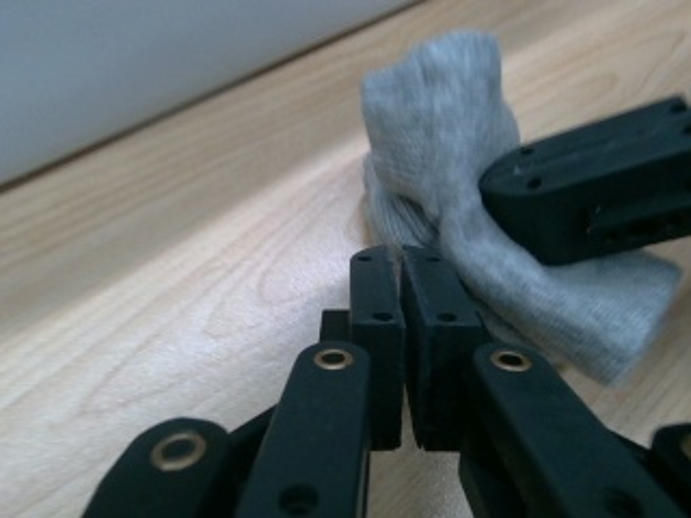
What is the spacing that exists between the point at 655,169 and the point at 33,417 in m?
0.134

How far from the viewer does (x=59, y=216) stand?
0.130 metres

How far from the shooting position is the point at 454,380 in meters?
0.069

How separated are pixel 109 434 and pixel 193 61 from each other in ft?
0.345

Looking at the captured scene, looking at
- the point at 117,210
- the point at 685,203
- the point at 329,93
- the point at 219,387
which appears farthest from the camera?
the point at 329,93

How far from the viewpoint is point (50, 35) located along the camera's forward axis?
11.1 cm

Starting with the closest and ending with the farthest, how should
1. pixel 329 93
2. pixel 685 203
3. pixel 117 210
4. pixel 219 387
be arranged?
1. pixel 685 203
2. pixel 219 387
3. pixel 117 210
4. pixel 329 93

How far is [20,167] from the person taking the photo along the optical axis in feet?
0.426

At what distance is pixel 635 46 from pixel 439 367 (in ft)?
0.613

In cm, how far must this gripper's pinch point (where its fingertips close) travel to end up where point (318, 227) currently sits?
3.1

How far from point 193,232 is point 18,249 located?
0.149 feet

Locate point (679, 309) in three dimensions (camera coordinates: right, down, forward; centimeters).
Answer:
(8.9, 1.4, 12.3)

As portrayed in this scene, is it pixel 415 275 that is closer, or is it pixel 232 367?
pixel 415 275

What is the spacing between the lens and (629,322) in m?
0.080

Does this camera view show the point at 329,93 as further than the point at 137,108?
Yes

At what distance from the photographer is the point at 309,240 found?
130 mm

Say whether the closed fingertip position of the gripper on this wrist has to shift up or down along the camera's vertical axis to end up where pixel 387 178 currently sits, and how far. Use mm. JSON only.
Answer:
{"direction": "up", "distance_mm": 25}

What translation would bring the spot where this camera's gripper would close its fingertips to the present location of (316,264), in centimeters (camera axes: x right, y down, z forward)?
(-1.9, -0.6, 1.2)

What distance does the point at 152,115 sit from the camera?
0.145 metres

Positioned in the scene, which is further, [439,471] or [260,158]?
[260,158]

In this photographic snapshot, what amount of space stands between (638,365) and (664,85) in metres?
0.120

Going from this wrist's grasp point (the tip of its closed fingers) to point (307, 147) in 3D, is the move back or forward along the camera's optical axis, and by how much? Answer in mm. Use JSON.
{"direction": "forward", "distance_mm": 35}

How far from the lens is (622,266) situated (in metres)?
0.092

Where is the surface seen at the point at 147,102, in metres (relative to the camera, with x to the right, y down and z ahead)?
(-0.059, -0.047, 0.141)

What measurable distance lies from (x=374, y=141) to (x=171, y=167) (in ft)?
0.241

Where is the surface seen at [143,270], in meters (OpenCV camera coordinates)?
(-0.053, 0.003, 0.123)

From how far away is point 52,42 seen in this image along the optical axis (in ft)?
0.368
